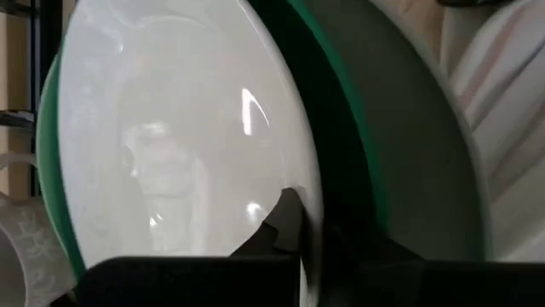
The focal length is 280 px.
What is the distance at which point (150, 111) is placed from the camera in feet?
0.553

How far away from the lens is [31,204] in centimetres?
24.7

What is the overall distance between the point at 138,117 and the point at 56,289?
7.31 inches

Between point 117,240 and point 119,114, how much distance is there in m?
0.090

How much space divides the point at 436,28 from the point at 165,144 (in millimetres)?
180

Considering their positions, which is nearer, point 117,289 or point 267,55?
point 117,289

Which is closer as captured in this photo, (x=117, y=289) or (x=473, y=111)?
(x=117, y=289)

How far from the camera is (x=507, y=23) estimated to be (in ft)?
0.477

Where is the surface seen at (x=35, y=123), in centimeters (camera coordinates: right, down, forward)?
(-25.2, -3.5, 28.7)

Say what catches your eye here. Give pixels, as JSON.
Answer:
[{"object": "teal plate", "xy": [400, 170]}]

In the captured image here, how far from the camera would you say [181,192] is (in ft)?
0.546

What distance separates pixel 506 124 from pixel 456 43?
0.053 m

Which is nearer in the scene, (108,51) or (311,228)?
(311,228)

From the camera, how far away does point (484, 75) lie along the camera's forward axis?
0.152 m

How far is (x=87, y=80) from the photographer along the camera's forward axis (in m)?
0.179

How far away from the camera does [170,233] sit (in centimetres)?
17.2

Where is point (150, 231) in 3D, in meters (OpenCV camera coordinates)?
(-0.082, 0.050, 0.181)

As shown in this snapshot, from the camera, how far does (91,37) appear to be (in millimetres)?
166
